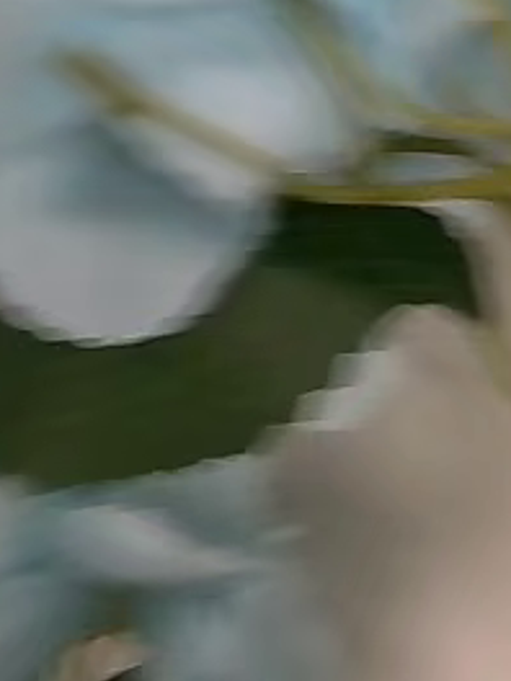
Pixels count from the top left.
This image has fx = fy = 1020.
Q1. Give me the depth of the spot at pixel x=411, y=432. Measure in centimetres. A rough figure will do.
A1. Depth: 19cm.

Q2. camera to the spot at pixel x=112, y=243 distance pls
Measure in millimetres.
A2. 137mm.

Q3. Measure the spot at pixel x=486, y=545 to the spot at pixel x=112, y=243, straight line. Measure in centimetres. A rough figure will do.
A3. They're about 10cm apart.

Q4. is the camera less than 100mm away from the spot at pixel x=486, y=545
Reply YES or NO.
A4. NO

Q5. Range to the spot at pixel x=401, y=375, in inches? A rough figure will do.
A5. The spot at pixel x=401, y=375 sits about 7in away.

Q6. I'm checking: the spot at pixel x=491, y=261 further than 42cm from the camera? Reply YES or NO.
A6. NO

